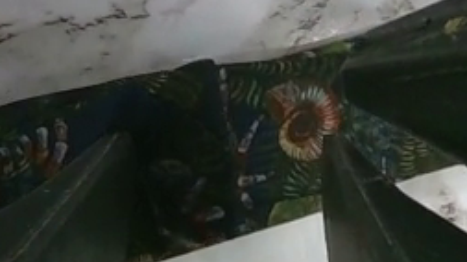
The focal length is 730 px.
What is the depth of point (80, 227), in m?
0.104
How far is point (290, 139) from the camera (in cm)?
17.5
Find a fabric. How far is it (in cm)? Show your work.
Pixel: (231, 137)
Edge pixels: (159, 72), (197, 247)
Apparent size = √((197 - 159)² + (247 - 72)²) = 179 px
Physical size ≈ 4.0 cm
Depth = focal length · physical size / apparent size = 730 · 4.0 / 179 = 16.3 cm
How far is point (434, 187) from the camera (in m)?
0.219
